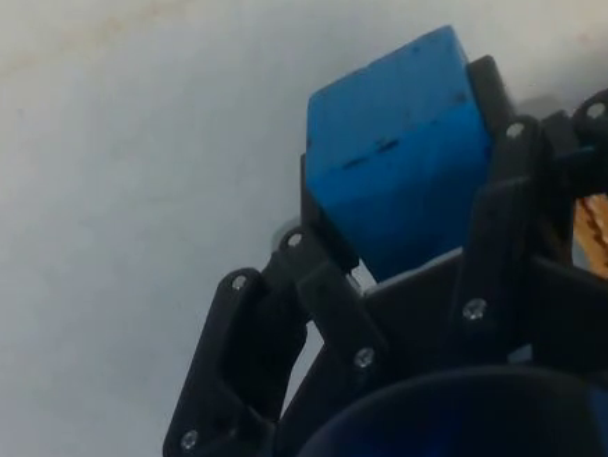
Camera distance of the spot at pixel column 228, row 53?
I'd estimate 37.7 centimeters.
Order the spot at pixel column 48, row 284 and the spot at pixel column 156, row 21 by distance to the camera: which is closest?
The spot at pixel column 156, row 21.
Which has more distance from the camera: the spot at pixel column 46, row 321 or the spot at pixel column 571, row 43?
The spot at pixel column 46, row 321 is the more distant one.
The spot at pixel column 114, row 141 is how far from the camera?
It's roughly 40.4 centimeters from the lens.
Has the spot at pixel column 52, row 188 got more than 21 centimeters of space between it and the camera? (yes/no)
yes
Checking: how far is the spot at pixel column 46, row 321 from the spot at pixel column 228, row 53?
My estimate is 19.3 centimeters.
